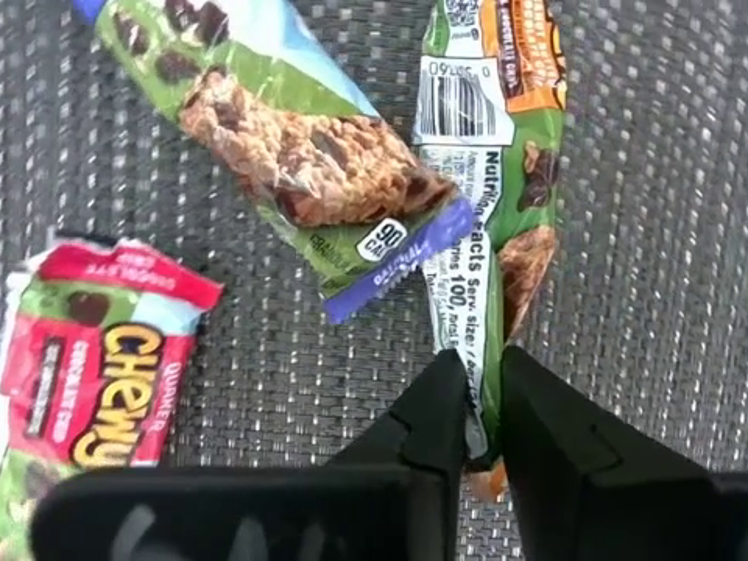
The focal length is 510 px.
How far does the red bar near <70, 374> sit to either side of the jaws?
[A] 88 millimeters to the left [B] 88 millimeters to the right
=> [A]
Lining up with the purple-edged bar near <287, 148> — what's the left/right and up/down move for the gripper?
[A] 41 millimeters to the left, then 46 millimeters down [B] 41 millimeters to the right, then 46 millimeters down [C] 41 millimeters to the right, then 46 millimeters up [D] 41 millimeters to the left, then 46 millimeters up
=> [D]
Where is the orange-green granola bar near <493, 186> relative to my fingertips, in my own frame?
[A] 1 millimeter to the right, then 39 millimeters up, then 9 millimeters forward [B] 1 millimeter to the right, then 39 millimeters down, then 9 millimeters forward
=> [A]
